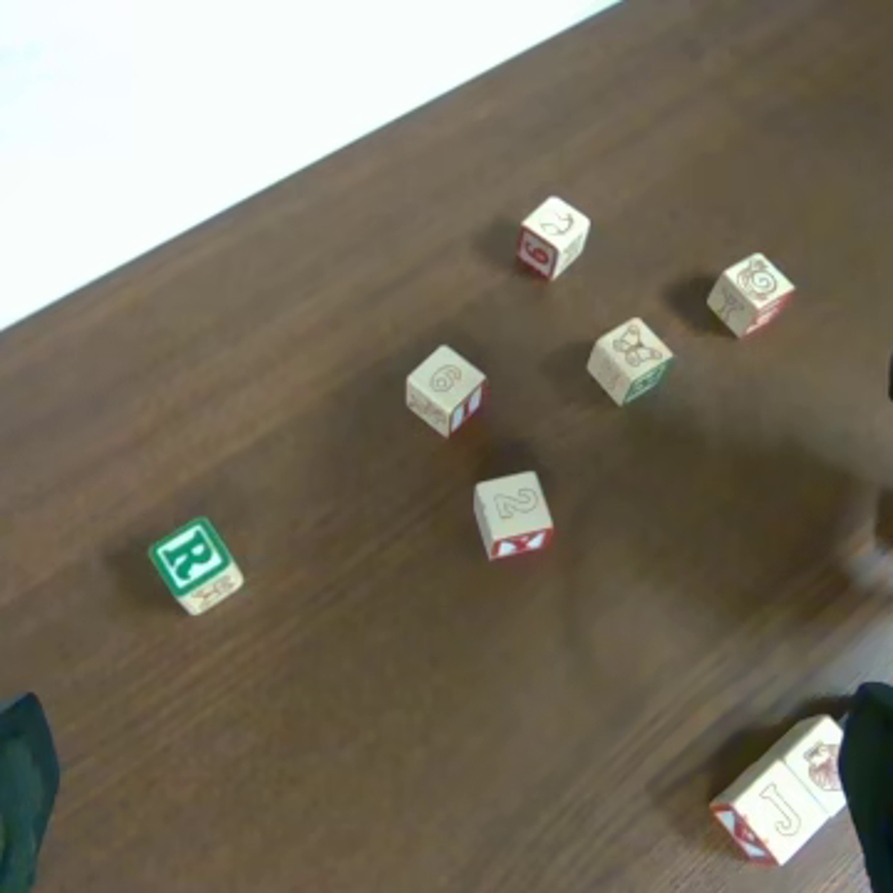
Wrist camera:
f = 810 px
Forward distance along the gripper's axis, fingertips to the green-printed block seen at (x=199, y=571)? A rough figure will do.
0.24 m.

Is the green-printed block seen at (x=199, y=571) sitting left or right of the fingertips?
Left.

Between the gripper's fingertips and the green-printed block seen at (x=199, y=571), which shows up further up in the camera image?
The green-printed block seen at (x=199, y=571).

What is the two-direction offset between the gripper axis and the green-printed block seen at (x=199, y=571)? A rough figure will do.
0.12 m to the left and 0.14 m down.

